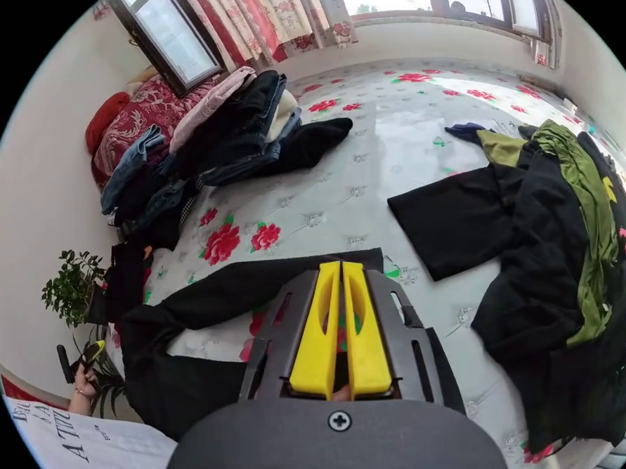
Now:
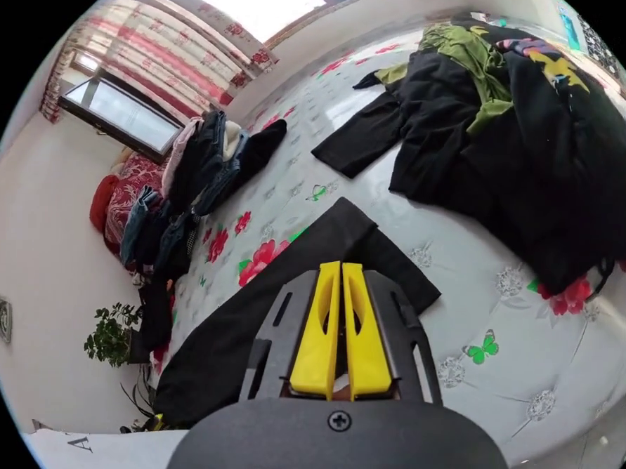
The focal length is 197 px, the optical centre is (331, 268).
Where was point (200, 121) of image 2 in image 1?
[251, 75]
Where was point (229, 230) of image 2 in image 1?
[242, 234]
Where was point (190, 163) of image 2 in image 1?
[219, 126]
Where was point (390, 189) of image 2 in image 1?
[474, 327]
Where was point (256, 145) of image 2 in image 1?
[309, 140]
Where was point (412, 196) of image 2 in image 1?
[491, 351]
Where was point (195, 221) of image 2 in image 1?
[197, 188]
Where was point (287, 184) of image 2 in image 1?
[343, 223]
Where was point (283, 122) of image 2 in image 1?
[349, 122]
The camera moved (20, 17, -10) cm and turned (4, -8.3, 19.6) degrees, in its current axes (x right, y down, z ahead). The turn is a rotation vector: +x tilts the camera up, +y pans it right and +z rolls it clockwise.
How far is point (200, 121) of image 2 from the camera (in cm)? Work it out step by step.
Match in image 1: (251, 75)
Lens distortion: too large to triangulate
Depth ≈ 63.6 cm
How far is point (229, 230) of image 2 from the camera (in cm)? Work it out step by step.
Match in image 1: (242, 234)
Lens distortion: too large to triangulate
Depth ≈ 71.8 cm
